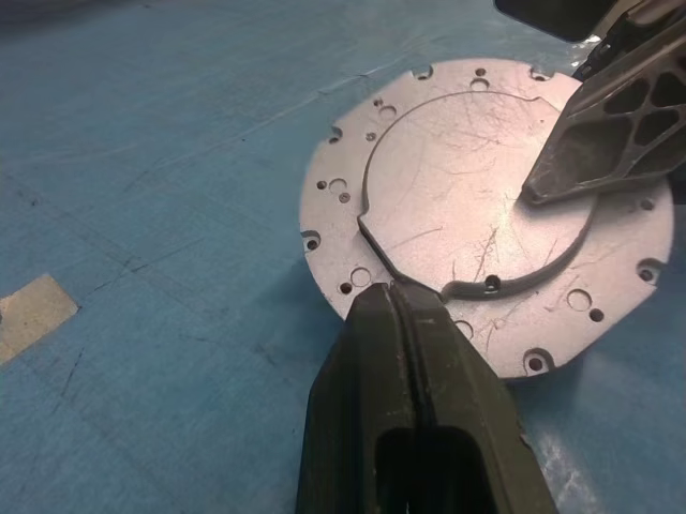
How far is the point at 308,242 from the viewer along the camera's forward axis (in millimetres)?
115

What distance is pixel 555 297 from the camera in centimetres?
9.6

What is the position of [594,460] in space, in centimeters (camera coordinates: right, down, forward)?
(6.2, 5.0, 10.3)

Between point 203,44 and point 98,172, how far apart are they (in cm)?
16.6

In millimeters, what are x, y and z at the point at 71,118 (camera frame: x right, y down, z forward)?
(-150, -79, 228)

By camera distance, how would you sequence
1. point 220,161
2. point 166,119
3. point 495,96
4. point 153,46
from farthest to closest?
point 153,46 > point 166,119 > point 220,161 > point 495,96

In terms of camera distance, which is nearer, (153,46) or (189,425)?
(189,425)

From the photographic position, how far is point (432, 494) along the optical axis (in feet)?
0.19

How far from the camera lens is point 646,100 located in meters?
0.10

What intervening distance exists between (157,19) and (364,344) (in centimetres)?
38.7

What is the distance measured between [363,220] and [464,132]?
0.04 meters

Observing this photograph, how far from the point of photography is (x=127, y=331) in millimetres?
131

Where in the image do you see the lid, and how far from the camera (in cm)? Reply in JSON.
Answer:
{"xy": [472, 205], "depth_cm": 10.7}

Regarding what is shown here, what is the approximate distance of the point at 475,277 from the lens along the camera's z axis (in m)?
0.10

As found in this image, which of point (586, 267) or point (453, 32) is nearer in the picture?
point (586, 267)

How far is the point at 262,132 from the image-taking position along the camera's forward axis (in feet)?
0.71

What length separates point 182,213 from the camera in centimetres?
17.0
